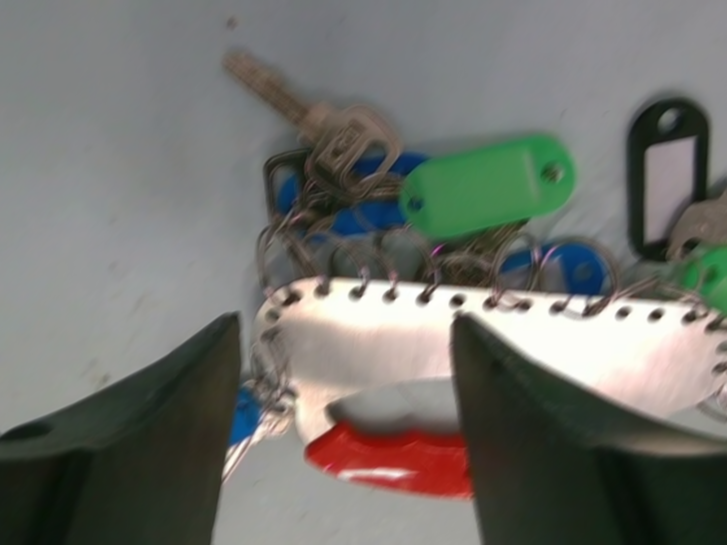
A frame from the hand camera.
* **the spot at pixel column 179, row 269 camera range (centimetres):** 17.3
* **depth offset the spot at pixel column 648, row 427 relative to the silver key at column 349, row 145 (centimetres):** -7.5
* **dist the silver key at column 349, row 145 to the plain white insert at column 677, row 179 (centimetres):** 9.4
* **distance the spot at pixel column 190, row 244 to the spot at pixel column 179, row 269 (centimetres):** 0.9
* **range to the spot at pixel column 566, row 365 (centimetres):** 18.0
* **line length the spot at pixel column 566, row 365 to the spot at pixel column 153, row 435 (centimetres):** 13.8
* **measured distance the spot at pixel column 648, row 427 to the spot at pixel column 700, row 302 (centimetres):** 10.4
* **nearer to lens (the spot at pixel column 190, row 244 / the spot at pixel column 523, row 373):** spot at pixel column 523, row 373
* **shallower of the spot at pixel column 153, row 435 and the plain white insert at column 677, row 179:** spot at pixel column 153, row 435
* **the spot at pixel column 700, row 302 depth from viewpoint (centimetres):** 16.4
